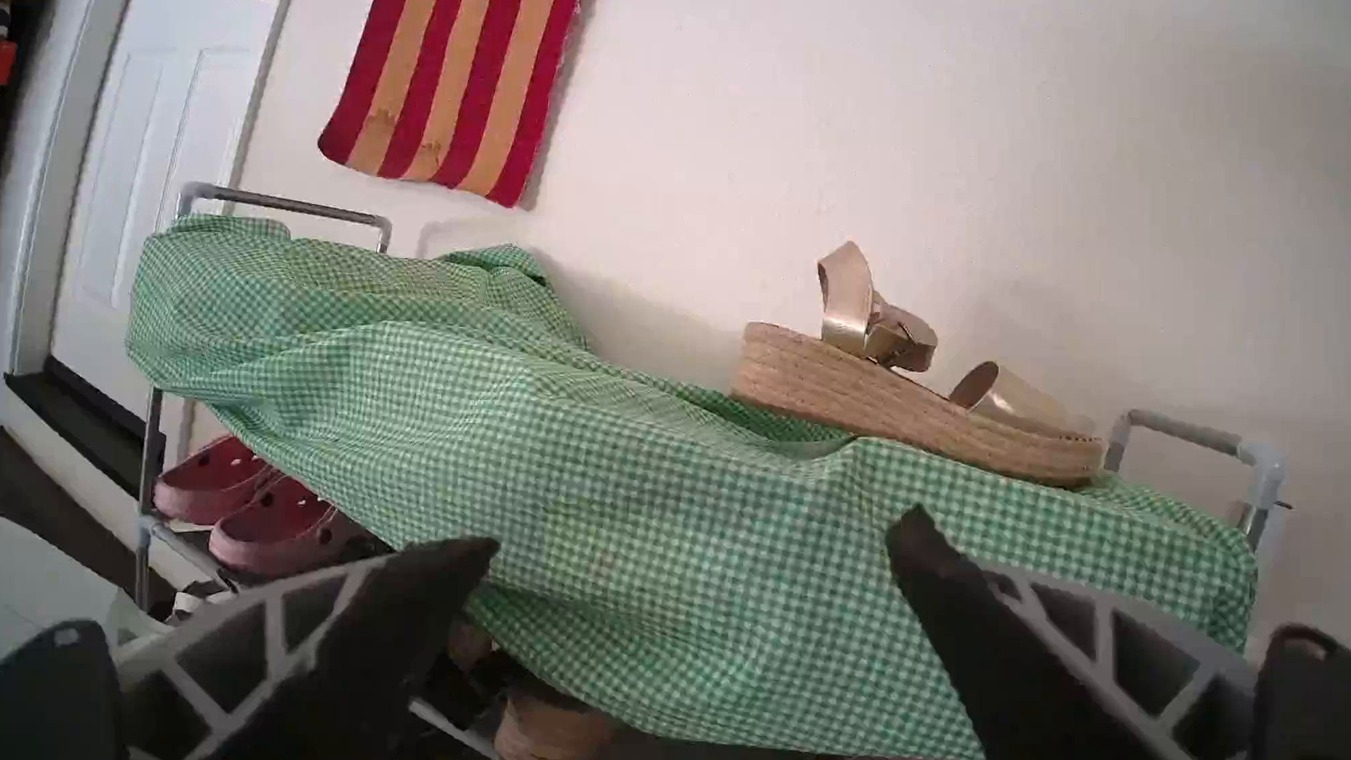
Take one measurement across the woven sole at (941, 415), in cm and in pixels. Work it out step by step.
Physical span ≈ 24.8 cm
Endpoints: (740, 358), (1101, 461)
Span in the image = √((1101 - 740)² + (461 - 358)²) = 375 px
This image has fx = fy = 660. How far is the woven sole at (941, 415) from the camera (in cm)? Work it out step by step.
Depth = focal length × physical span / span in the image = 660 × 24.8 / 375 = 43.6 cm
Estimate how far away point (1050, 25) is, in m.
0.59
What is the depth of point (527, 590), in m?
0.37
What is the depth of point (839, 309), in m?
0.41
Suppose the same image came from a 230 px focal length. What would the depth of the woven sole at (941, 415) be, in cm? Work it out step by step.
Depth = focal length × physical span / span in the image = 230 × 24.8 / 375 = 15.2 cm
